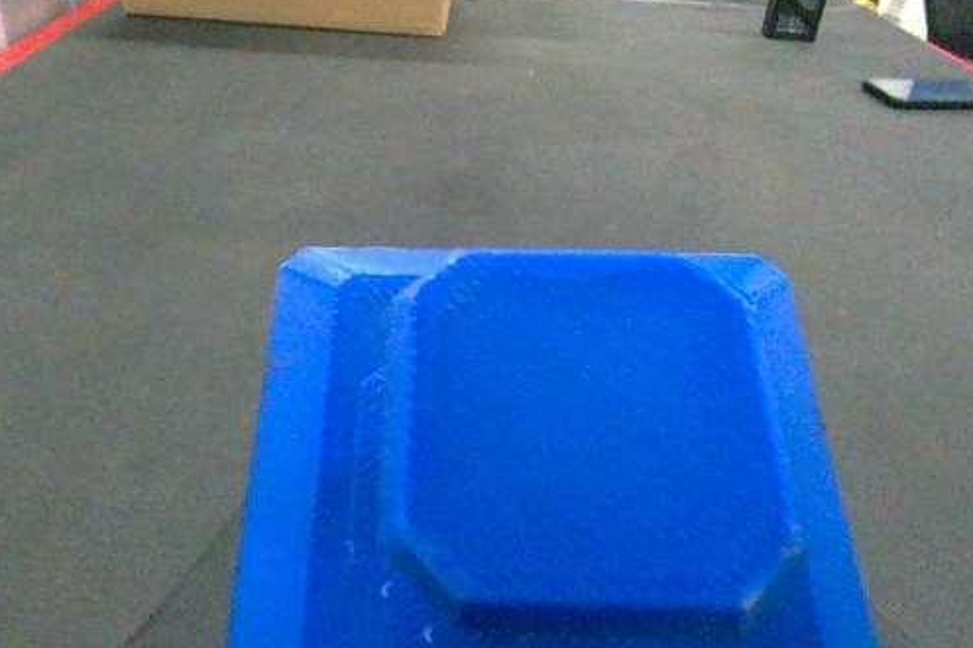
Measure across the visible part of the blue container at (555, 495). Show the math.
Physical size ≈ 5.0 cm
Opposite edges: (250, 495), (838, 495)
Apparent size = 838 − 250 = 588 px
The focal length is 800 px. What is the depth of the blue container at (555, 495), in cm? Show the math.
Depth = focal length × physical size ÷ apparent size = 800 × 5.0 ÷ 588 = 6.8 cm
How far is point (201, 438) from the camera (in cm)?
43.0
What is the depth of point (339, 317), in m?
0.071
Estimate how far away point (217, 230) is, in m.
0.625
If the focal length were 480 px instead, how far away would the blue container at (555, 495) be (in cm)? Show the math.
Depth = focal length × physical size ÷ apparent size = 480 × 5.0 ÷ 588 = 4.1 cm
